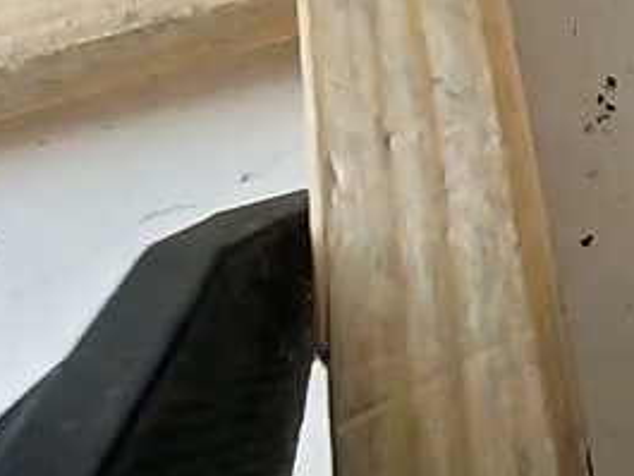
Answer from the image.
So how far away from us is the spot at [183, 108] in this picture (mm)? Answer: The spot at [183, 108] sits about 133 millimetres away.
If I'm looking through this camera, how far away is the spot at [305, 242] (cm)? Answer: 9.0 centimetres from the camera.
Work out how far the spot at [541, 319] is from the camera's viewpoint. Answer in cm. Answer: I'd say 7.5 centimetres.
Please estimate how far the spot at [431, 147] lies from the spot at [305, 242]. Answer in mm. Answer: About 19 millimetres, straight-line.
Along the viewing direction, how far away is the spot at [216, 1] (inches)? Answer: Close to 4.5 inches.
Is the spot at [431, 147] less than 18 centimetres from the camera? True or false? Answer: true
